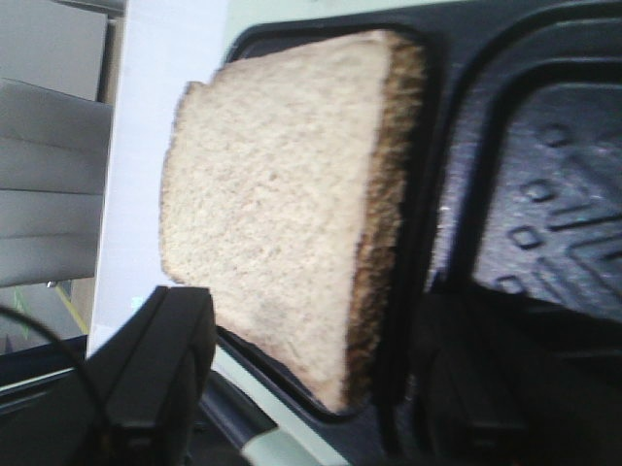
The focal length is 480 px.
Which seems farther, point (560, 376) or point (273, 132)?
point (273, 132)

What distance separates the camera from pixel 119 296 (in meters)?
0.461

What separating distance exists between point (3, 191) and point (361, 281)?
1340mm

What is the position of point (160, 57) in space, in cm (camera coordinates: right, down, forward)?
(-13.1, -13.4, 41.7)

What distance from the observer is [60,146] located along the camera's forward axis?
1.245 m

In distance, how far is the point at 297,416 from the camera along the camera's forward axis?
0.165 metres

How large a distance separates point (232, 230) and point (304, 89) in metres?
0.063

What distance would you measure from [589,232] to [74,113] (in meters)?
1.306

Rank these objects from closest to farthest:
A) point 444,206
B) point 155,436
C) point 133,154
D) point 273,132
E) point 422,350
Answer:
1. point 155,436
2. point 422,350
3. point 444,206
4. point 273,132
5. point 133,154

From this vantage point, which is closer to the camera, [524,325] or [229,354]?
[524,325]

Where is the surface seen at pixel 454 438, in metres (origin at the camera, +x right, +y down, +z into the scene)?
(0.024, 0.038, 0.081)

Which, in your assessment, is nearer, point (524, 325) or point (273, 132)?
point (524, 325)

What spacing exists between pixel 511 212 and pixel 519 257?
0.037 ft

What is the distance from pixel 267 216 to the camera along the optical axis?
168 millimetres

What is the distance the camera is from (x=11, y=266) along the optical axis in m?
1.125

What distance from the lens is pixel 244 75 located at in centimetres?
18.0

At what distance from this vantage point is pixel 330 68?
143 mm

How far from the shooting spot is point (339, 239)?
0.456ft

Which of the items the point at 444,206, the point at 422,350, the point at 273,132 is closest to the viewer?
the point at 422,350

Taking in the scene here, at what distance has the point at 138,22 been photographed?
46.2 cm

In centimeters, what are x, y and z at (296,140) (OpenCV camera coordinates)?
(-0.5, -2.3, 15.6)

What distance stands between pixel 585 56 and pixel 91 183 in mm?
1392

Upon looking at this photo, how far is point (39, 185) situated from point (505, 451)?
1.396 meters
